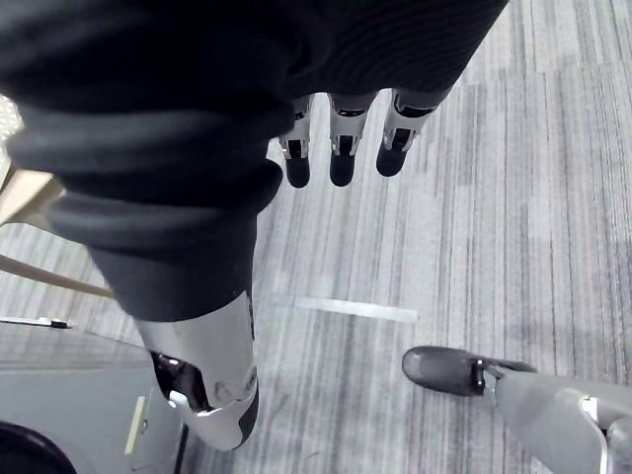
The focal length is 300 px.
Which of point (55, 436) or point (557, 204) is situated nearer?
point (55, 436)

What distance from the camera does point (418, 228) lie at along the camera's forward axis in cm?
58.8

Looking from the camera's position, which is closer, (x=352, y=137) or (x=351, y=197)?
(x=352, y=137)

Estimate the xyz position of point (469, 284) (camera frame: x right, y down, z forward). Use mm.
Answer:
(285, 65, 527)

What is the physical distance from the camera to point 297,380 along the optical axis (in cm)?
58.4

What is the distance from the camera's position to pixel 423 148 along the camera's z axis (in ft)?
2.10

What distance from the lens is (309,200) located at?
70.5cm

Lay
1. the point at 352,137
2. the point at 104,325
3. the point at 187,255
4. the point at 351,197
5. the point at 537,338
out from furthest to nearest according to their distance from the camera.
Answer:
the point at 104,325
the point at 351,197
the point at 537,338
the point at 352,137
the point at 187,255

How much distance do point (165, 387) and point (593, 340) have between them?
60.6 cm

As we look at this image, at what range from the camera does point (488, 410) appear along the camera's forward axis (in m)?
0.46

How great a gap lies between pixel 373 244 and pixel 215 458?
0.53 metres

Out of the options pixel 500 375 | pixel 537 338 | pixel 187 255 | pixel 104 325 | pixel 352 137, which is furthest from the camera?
pixel 104 325

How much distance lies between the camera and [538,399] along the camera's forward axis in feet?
0.77

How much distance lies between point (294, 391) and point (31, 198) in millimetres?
510

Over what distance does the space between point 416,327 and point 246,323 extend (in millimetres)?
528

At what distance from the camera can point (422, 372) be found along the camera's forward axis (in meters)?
0.49

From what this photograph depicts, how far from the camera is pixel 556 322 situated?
1.537 ft

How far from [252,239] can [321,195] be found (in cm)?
64.7

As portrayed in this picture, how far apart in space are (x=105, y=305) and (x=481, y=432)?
98.6 centimetres

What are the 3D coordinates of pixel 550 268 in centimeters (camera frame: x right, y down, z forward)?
(40.3, 3.4, 49.5)

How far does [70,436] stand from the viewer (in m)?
0.42

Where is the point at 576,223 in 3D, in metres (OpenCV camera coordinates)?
(0.454, -0.041, 0.503)

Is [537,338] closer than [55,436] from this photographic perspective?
No
